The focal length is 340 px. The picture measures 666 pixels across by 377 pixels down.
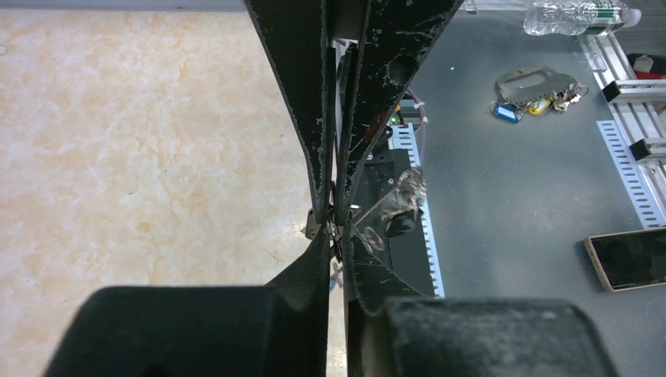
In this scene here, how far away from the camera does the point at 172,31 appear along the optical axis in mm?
618

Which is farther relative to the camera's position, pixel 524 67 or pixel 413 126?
pixel 524 67

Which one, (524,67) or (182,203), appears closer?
(182,203)

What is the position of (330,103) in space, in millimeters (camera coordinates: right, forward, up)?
(-2, 98, 25)

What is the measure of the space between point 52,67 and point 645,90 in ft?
3.41

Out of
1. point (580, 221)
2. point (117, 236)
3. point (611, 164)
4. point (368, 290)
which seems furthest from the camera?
point (611, 164)

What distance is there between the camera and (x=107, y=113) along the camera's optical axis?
21.24 inches

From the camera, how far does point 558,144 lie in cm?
57.5

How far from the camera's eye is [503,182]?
53.7 centimetres

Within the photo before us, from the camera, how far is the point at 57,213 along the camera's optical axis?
1.539 ft

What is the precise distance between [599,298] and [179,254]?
590 millimetres

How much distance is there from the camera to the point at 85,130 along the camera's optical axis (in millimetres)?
524

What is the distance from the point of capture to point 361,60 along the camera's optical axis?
0.08 metres

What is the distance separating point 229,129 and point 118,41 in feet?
0.93

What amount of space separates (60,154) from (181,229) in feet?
0.75

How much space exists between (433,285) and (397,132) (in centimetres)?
24.8

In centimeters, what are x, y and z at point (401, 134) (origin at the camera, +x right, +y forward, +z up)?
(10.4, 56.0, 8.9)

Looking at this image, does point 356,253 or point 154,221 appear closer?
point 356,253

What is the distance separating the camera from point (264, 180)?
20.21 inches

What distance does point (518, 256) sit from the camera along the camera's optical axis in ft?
1.61

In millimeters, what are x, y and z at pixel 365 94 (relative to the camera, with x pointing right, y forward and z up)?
(7, 94, 26)

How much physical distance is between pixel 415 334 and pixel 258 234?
46.4cm

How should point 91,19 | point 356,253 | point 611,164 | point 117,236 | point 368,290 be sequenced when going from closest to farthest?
point 368,290 → point 356,253 → point 117,236 → point 611,164 → point 91,19
